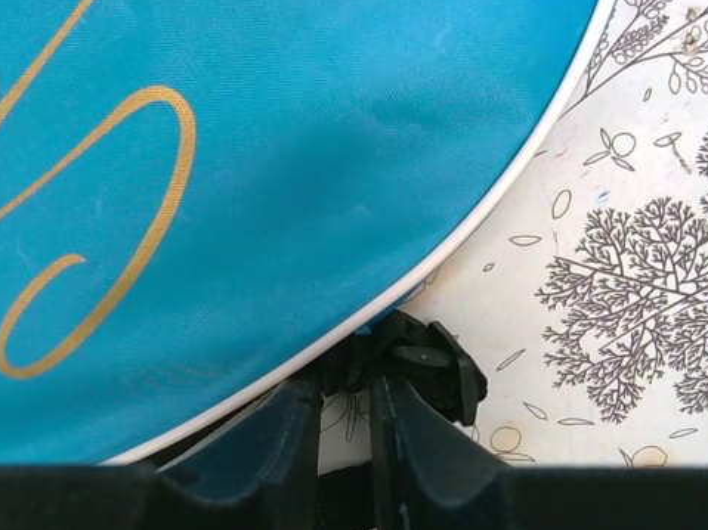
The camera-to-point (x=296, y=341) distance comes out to 137 mm.
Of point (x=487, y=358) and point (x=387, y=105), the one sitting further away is point (x=487, y=358).
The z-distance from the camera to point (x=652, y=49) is 137 mm.
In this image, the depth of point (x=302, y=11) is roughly 128 mm.
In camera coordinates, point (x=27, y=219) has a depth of 133 mm.
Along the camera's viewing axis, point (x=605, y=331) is 151 mm out.
